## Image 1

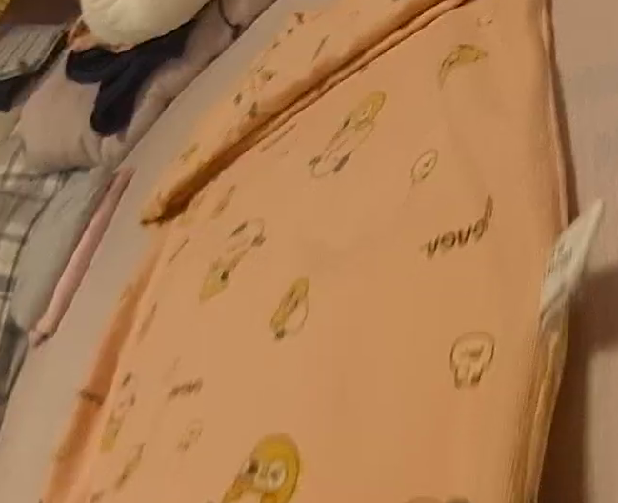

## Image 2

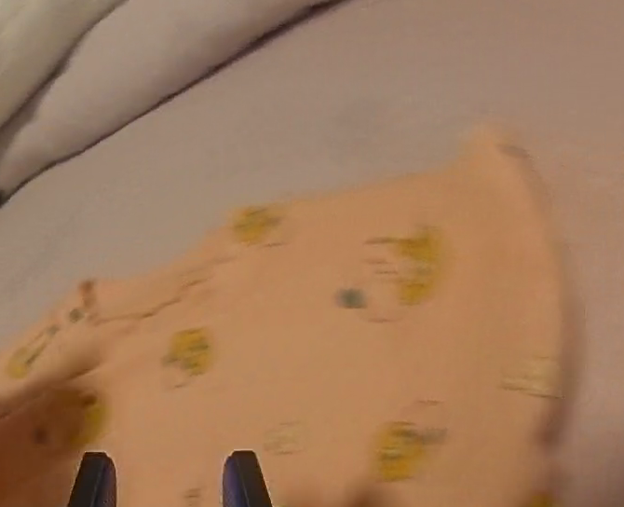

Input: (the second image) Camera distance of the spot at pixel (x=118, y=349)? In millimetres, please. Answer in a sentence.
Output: The camera is 276 mm from the spot at pixel (x=118, y=349).
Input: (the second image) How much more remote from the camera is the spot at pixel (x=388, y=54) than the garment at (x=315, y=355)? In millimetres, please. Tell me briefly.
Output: 111 mm.
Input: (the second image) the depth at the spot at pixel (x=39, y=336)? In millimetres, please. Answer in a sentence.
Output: It's 325 mm away.
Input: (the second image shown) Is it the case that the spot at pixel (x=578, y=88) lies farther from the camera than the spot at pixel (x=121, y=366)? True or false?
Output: false
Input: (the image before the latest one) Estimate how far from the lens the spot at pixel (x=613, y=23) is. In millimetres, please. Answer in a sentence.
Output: It's about 142 mm away.
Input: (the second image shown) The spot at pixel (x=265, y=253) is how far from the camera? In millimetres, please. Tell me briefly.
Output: Maybe 265 mm.
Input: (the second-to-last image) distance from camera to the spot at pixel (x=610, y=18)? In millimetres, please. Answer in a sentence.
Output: I'd estimate 144 mm.
